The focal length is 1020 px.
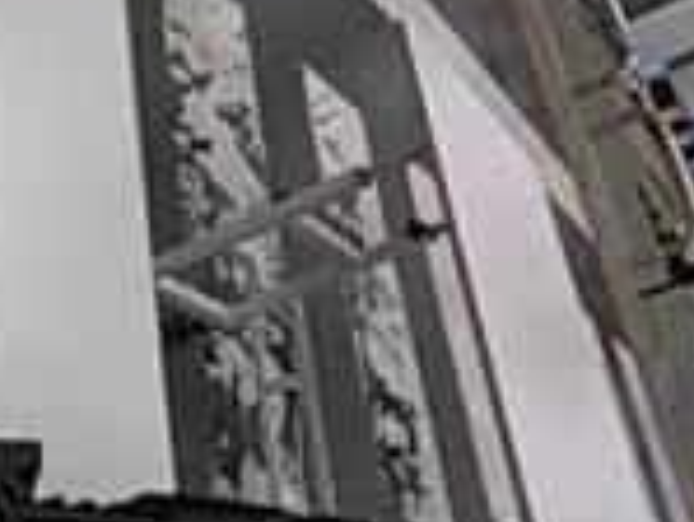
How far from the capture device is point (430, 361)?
127.55 inches

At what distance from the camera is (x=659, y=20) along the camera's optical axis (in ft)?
30.368

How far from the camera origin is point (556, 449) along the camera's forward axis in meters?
1.341

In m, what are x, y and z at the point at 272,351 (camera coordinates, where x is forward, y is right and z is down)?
(2.353, -0.165, 0.200)

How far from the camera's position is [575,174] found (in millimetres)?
6943

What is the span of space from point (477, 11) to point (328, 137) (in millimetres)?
3456

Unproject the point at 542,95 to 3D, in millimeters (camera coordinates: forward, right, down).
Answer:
(7013, 1387, -1173)

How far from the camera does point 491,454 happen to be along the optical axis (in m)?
3.430

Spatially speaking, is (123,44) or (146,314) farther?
(123,44)

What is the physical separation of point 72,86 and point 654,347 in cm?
643.0

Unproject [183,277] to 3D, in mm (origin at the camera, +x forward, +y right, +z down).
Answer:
(2122, -331, 28)

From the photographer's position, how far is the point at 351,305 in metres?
2.848

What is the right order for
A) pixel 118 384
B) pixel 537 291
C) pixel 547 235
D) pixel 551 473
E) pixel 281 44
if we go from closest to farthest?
pixel 118 384
pixel 551 473
pixel 537 291
pixel 547 235
pixel 281 44

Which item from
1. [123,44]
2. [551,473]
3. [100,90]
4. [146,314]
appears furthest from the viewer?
[551,473]

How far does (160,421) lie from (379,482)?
2.045m

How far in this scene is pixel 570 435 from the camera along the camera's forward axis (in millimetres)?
1430

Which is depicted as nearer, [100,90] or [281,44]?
[100,90]

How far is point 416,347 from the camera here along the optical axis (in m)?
3.173

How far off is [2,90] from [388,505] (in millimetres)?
2141

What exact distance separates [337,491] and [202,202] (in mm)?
726

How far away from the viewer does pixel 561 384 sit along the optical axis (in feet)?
4.863

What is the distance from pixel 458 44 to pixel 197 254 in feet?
12.635

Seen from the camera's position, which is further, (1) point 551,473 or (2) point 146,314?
(1) point 551,473
